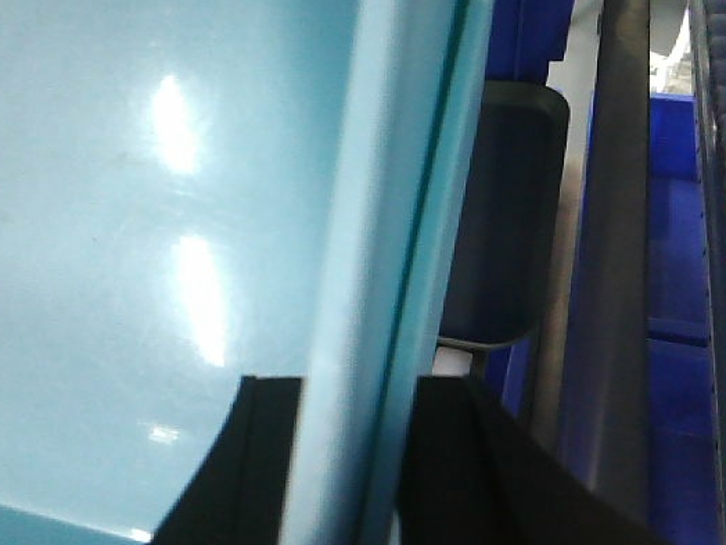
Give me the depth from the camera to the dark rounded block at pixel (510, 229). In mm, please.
Estimated at 460 mm.

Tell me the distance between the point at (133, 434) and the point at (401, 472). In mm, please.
135 mm

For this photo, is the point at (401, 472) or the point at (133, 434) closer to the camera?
The nearer one is the point at (401, 472).

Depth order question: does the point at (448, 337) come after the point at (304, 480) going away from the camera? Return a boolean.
True

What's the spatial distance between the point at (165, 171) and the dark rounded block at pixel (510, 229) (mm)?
Around 310 mm, point to point.

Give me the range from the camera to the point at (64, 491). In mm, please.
I'd say 212 mm.

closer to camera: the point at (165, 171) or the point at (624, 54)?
Should be the point at (165, 171).

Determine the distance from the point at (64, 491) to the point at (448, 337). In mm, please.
They're about 251 mm apart.

